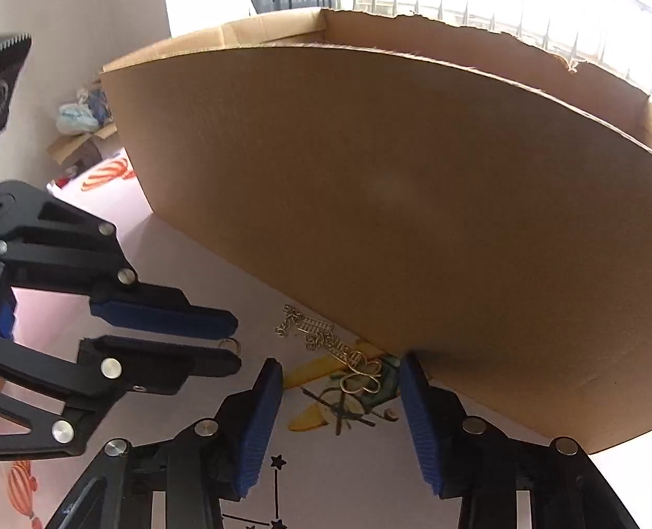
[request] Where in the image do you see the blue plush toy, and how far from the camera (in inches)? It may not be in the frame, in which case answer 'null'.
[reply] null
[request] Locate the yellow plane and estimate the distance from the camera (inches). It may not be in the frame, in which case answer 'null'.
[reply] (x=329, y=404), 5.0 inches
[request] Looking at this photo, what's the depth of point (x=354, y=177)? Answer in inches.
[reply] Depth: 3.2 inches.
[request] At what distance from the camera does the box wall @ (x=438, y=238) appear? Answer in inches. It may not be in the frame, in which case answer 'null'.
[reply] The camera is 3.0 inches from the box wall @ (x=438, y=238).
